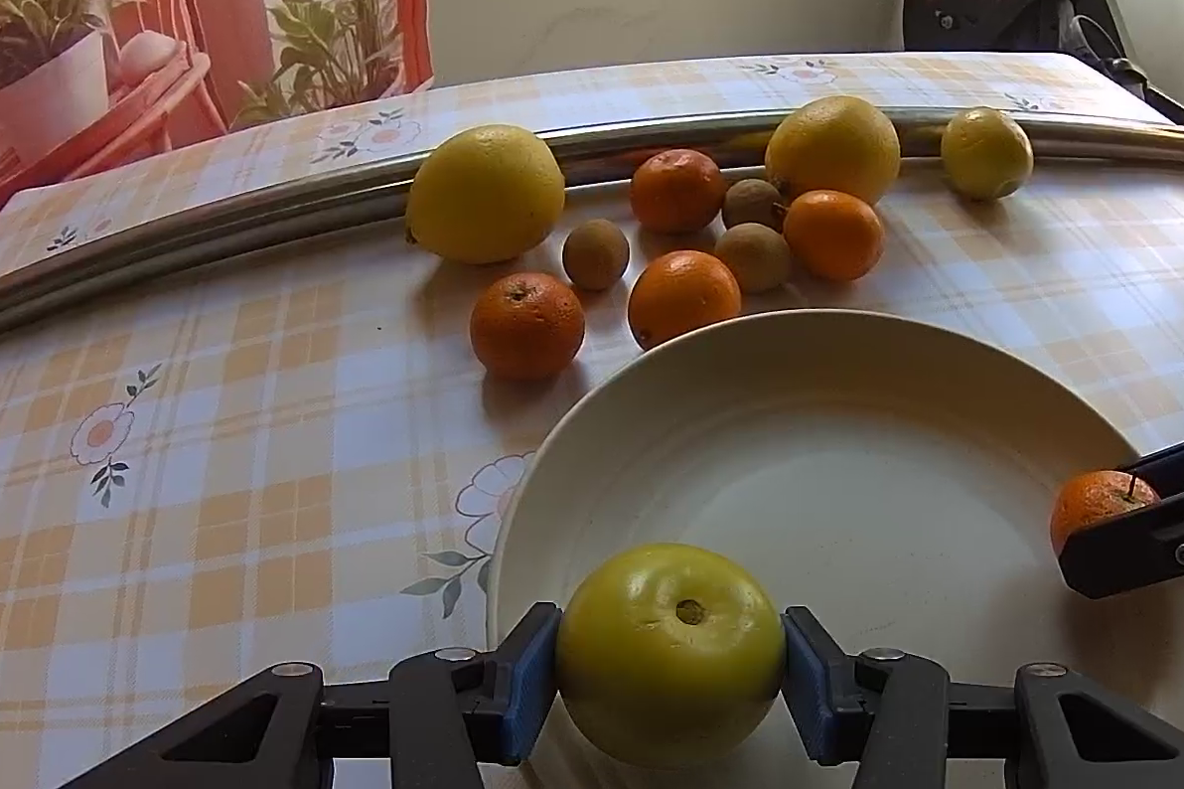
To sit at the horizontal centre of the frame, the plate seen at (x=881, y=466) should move left.
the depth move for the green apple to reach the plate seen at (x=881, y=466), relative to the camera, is farther
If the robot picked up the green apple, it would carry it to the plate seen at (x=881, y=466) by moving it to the right in the frame.
